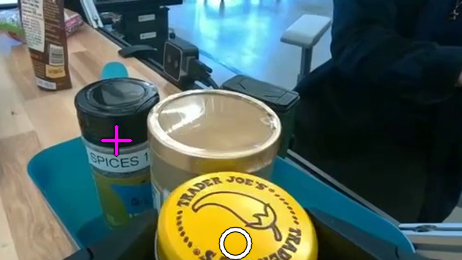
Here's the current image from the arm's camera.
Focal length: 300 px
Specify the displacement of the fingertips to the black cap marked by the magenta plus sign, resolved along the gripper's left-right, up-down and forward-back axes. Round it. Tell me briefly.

Looks like 6 cm to the left, 2 cm up and 5 cm forward.

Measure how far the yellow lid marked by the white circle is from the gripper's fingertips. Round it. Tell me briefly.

3 cm in a straight line.

